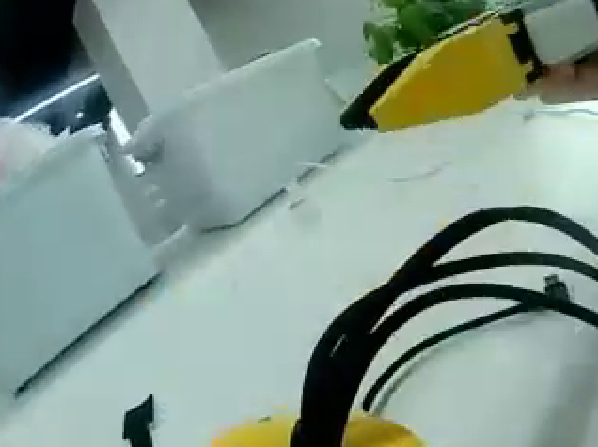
Question: The surface at (480,203) or the surface at (275,442): which one is nearer the camera? Tell me briefly.
Answer: the surface at (275,442)

Question: depth of the surface at (422,70)
Answer in a sentence.
Answer: The camera is 12.1 centimeters from the surface at (422,70).

Question: Work out how far the surface at (91,339) is from the camera's viewpoint. Tell me briefly.
Answer: Around 54.4 centimeters.

Question: what depth is the surface at (382,158) at
Tell me briefly.
Answer: About 61.4 centimeters.

Question: Estimate the real-world distance between the surface at (91,339) and the surface at (480,203). Tell me briefly.
Answer: Just about 57.0 centimeters.

